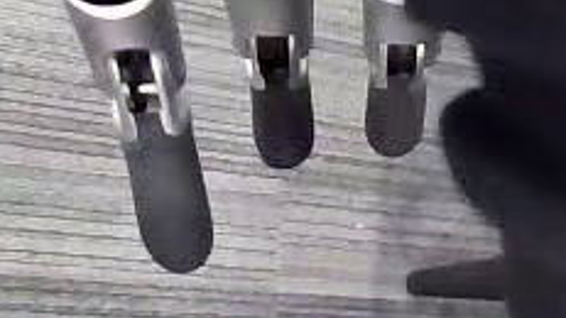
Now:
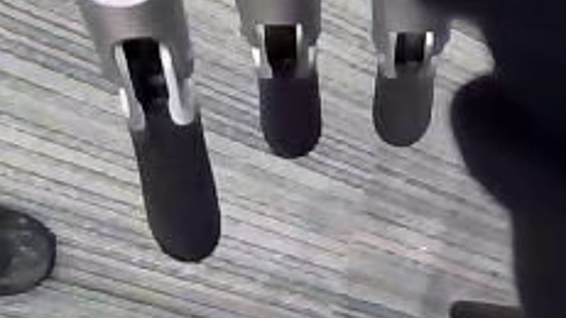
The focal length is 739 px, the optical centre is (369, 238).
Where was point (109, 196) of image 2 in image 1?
[3, 248]
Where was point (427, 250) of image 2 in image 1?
[365, 226]
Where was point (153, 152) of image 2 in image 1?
on the gripper
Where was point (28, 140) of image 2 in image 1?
out of view
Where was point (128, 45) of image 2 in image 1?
on the gripper
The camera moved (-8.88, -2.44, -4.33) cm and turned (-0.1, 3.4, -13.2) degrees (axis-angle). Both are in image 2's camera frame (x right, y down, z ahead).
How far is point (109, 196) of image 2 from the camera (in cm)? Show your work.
Same point in image 1: (3, 248)
Lens distortion: small
Without the rotation = (3, 248) rotated by (0.1, -3.4, 13.2) degrees = (-45, 155)
Parallax in x = -45 - 109 = -154 px
Pixels from centre = -45 - 369 = -414 px
Depth = (focal length × move right - pixels from centre × move ahead) / parallax = (739 × (-8.88) - (-414) × (-4.33)) / (-154) = (-6562.32 - 1792.62) / (-154) = -8354.94 / (-154) = 54.3 cm
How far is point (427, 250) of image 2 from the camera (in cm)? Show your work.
Same point in image 1: (365, 226)
Lens distortion: small
Without the rotation = (365, 226) rotated by (0.1, -3.4, 13.2) degrees = (324, 219)
Parallax in x = 324 - 427 = -103 px
Pixels from centre = 324 - 369 = -45 px
Depth = (focal length × move right - pixels from centre × move ahead) / parallax = (739 × (-8.88) - (-45) × (-4.33)) / (-103) = (-6562.32 - 194.85) / (-103) = -6757.17 / (-103) = 65.6 cm
